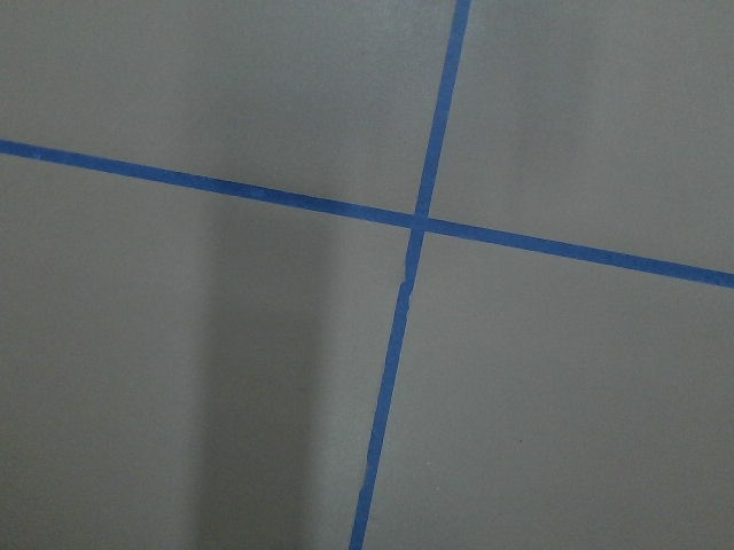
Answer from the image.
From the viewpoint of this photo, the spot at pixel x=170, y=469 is 40.8 centimetres away.
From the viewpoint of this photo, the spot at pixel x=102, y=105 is 39.0 centimetres away.
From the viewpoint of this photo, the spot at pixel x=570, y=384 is 38.7 centimetres away.
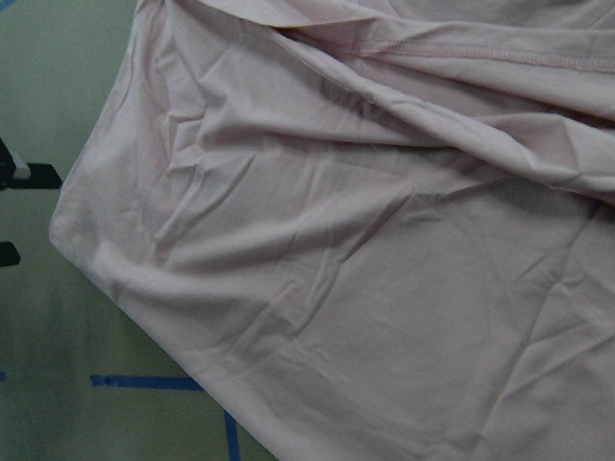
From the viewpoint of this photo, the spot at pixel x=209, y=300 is 32.7 centimetres away.
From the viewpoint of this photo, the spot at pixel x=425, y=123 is 25.8 centimetres away.
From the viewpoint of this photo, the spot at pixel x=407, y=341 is 26.2 centimetres away.
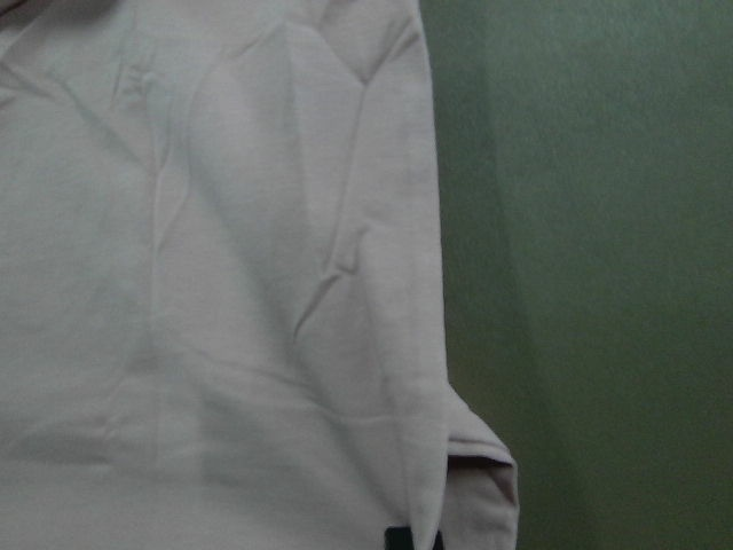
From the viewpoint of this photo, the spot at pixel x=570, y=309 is 15.9 centimetres away.
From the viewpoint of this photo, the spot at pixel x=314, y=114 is 19.4 centimetres away.
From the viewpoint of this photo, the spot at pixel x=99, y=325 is 20.5 centimetres away.
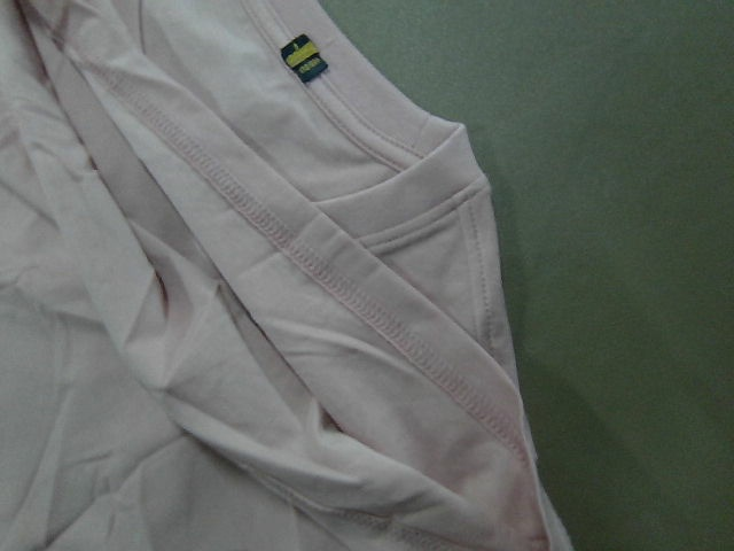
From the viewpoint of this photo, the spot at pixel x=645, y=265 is 17.4 centimetres away.
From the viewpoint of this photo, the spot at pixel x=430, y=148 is 18.6 centimetres away.
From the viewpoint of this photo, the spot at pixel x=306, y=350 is 18.5 centimetres away.
